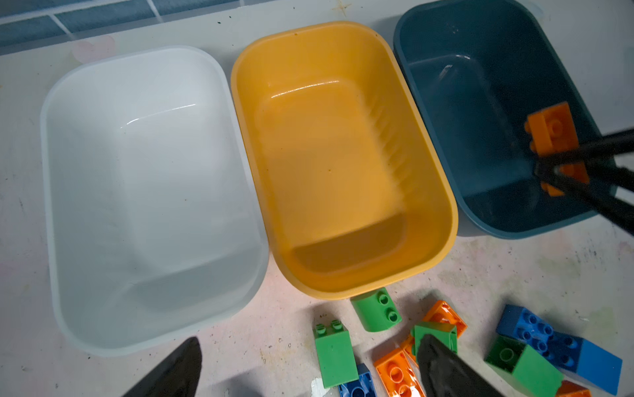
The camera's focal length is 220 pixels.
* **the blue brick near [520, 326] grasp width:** 1.1 in
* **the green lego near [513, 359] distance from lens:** 8.3 in
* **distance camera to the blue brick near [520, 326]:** 8.6 in
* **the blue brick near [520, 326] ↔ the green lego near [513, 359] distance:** 1.2 in
